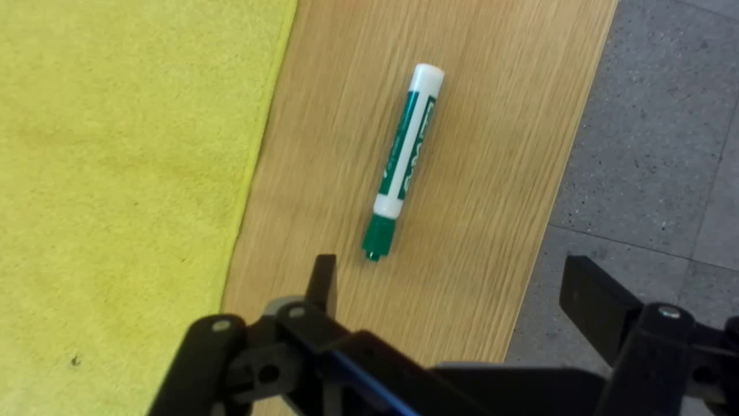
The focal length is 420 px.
Q1. Find which of the grey floor near (646, 133) and the marker near (404, 152) lies farther from the camera.
A1. grey floor

Q2. Would the surface at (403, 103) be more than 40 centimetres from the camera in this shot?
A2. No

Q3. Estimate the true distance between the grey floor near (646, 133) and the yellow towel near (127, 174). Report lengths in centimetres. Number only.
A3. 125.7

